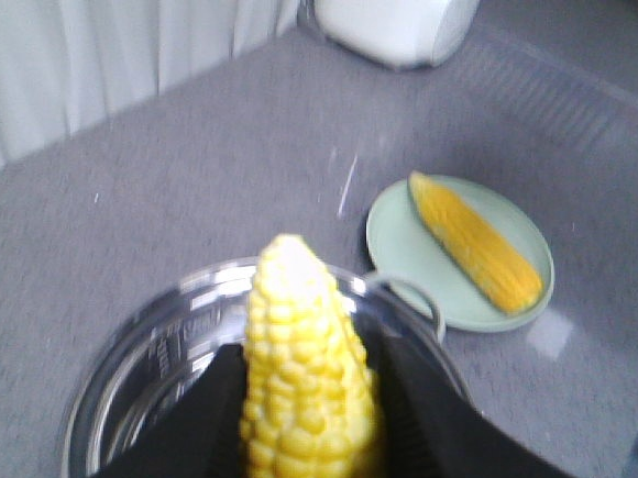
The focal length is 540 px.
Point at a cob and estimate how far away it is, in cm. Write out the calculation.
Location: (486, 257)
Edges: (409, 181), (532, 304)
Size in the image = sqrt((532 - 409)^2 + (304 - 181)^2) = 174 px
Real size: about 18.8 cm
Depth = focal length * real size / size in the image = 540 * 18.8 / 174 = 58.3 cm
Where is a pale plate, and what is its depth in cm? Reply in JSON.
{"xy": [404, 249], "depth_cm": 57.2}
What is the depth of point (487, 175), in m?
0.698
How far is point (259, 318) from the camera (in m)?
0.104
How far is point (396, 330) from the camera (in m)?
0.375
